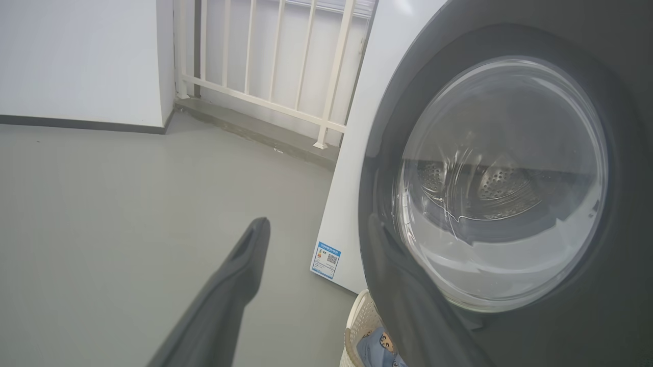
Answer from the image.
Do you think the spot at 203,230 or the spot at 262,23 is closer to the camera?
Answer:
the spot at 203,230
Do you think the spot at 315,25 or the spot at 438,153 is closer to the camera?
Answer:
the spot at 438,153
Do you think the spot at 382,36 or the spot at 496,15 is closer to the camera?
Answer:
the spot at 496,15
